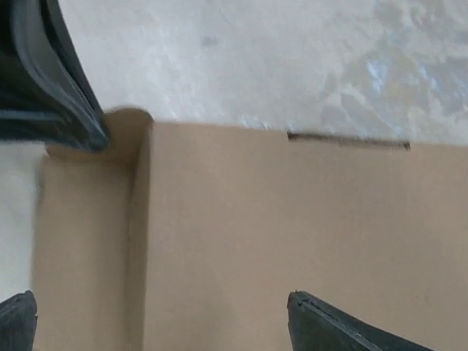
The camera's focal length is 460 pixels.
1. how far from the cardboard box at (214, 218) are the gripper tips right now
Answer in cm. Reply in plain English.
5.7cm.
